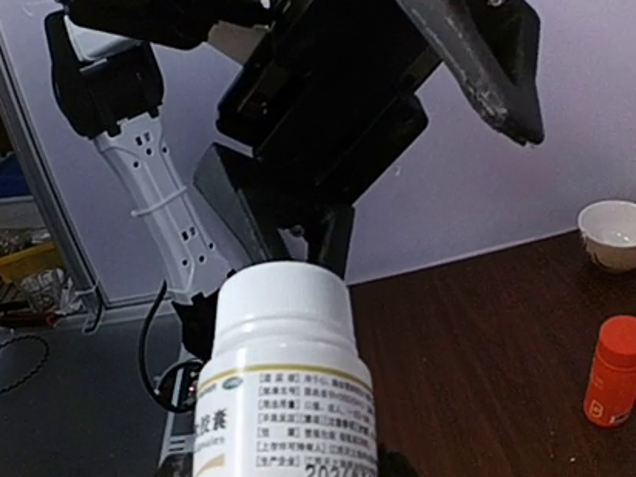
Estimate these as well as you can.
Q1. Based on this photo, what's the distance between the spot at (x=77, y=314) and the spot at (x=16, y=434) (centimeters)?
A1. about 25.8cm

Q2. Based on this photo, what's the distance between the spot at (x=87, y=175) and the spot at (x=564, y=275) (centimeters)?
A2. about 68.7cm

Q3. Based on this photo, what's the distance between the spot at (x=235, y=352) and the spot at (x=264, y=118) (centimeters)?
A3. about 13.3cm

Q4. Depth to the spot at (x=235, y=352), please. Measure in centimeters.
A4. about 8.7cm

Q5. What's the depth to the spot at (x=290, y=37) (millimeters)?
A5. about 167mm

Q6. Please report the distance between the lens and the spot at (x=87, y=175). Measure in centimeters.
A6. about 70.1cm

